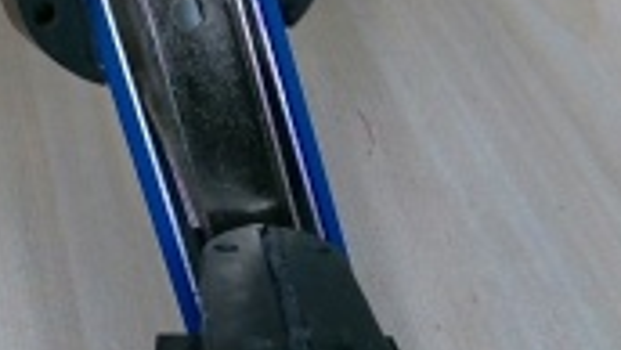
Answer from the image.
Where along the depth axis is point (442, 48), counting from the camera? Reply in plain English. Roughly 19.7 centimeters from the viewpoint.
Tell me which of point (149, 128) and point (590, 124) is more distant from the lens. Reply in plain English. Probably point (590, 124).
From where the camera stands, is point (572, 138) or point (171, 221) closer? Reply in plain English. Point (171, 221).
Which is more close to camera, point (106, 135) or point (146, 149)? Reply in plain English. Point (146, 149) is nearer the lens.
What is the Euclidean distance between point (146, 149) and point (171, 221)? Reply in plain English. That's roughly 0.9 centimeters.
